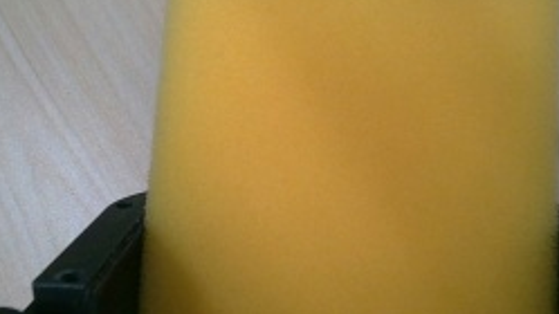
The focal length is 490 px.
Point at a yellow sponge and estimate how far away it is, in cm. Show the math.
Position in the image: (351, 207)
Edges: (148, 196), (557, 206)
Span in the image = √((557 - 148)² + (206 - 196)²) = 409 px
Real span ≈ 6.1 cm
Distance = focal length · real span / span in the image = 490 · 6.1 / 409 = 7.3 cm
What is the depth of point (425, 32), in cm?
7.1
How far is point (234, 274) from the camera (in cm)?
7.1
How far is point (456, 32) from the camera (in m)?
0.071
